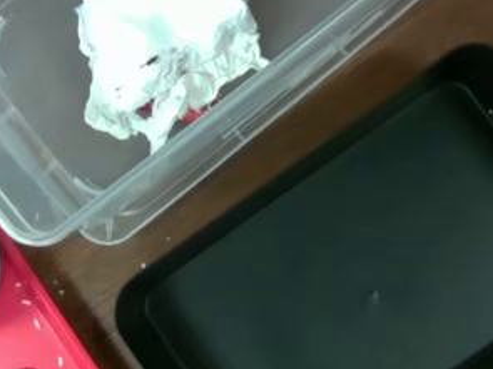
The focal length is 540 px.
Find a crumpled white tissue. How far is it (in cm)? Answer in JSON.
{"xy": [162, 25], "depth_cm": 31.0}
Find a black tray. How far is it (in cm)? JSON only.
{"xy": [393, 301], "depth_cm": 34.0}
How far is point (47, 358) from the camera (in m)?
0.351
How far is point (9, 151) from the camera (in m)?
0.346
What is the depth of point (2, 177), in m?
0.281
